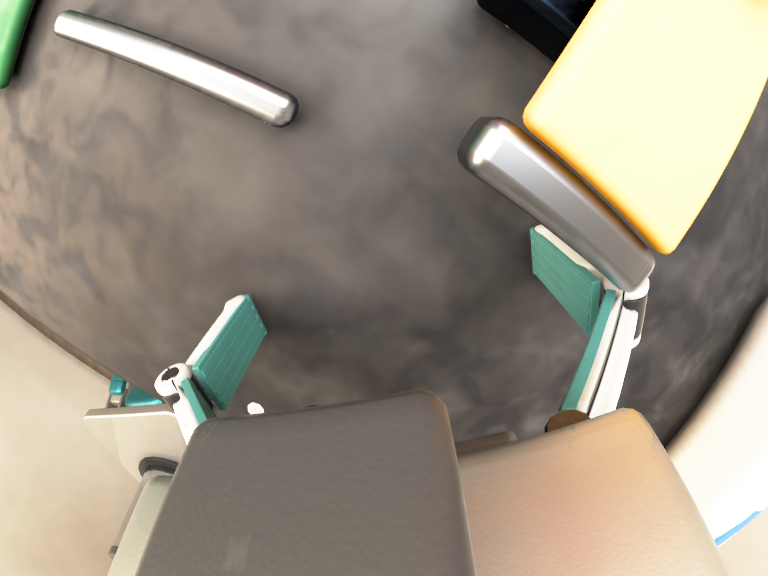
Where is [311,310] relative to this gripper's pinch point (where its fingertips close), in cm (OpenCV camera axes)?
(-3.9, 1.4, 0.7)

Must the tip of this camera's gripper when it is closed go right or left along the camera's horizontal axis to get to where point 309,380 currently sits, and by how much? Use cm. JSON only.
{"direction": "left", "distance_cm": 4.6}

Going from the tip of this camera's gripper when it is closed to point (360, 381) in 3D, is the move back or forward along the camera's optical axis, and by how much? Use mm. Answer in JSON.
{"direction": "forward", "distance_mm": 29}

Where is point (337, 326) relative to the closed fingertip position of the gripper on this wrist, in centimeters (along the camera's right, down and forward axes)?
(-2.6, 2.2, 1.1)

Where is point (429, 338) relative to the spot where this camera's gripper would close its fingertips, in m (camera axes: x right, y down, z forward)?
(0.022, 0.029, 0.016)

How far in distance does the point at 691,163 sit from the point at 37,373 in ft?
5.916

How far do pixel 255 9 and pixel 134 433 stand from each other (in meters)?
0.694

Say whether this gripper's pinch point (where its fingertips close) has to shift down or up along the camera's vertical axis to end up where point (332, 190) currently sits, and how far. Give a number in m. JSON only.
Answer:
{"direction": "up", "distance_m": 0.040}

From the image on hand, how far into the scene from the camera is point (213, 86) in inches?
4.52

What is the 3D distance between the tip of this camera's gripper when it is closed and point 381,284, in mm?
4

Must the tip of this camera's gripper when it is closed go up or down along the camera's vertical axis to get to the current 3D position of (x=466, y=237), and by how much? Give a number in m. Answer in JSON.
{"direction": "up", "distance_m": 0.021}

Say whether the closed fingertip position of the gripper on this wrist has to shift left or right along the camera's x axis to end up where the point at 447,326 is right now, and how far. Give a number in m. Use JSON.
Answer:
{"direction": "right", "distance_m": 0.031}

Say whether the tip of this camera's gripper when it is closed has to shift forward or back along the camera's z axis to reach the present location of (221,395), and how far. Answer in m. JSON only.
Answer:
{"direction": "back", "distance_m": 0.039}

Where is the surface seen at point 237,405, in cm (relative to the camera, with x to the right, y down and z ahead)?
(-9.5, 7.7, 21.3)

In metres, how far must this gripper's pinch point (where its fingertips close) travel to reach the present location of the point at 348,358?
0.051

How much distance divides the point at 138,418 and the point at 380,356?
1.820 feet

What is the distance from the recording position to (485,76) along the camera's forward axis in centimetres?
12.8

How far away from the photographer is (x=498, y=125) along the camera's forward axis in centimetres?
7.1

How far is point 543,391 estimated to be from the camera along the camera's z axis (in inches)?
8.28

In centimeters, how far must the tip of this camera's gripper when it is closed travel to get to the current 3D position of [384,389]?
7.0
